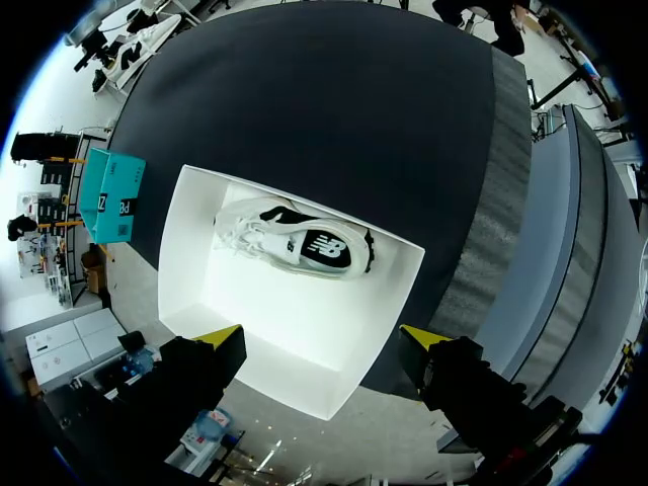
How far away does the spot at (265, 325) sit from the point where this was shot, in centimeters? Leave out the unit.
42.3
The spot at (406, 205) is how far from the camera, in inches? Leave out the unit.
13.7
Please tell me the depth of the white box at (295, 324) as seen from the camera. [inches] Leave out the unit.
16.1
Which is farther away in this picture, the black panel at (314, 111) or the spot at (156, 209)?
spot at (156, 209)
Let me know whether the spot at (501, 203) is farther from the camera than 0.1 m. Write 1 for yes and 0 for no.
1
